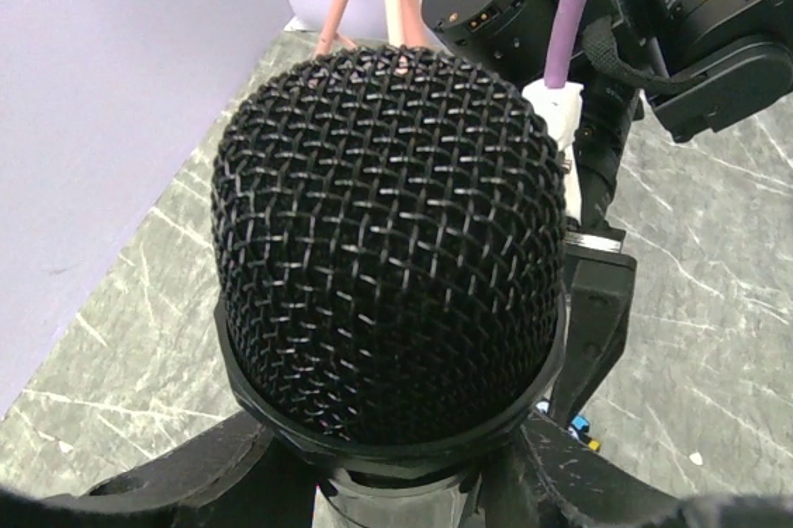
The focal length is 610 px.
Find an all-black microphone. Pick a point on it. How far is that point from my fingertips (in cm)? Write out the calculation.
Where the fingertips would meet: pixel (406, 378), depth ≈ 14.9 cm
All-black microphone: pixel (390, 197), depth ≈ 6.6 cm
Forward = object depth - fingertip depth = 6.6 - 14.9 = -8.3 cm
Right of the fingertips ≈ 0.2 cm
Down from the fingertips ≈ -2.9 cm
Straight-line distance = √(forward² + right² + down²) = √((-8.3)² + 0.2² + (-2.9)²) = 8.8 cm
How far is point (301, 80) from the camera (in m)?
0.072
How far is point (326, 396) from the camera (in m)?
0.075
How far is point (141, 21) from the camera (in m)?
0.661
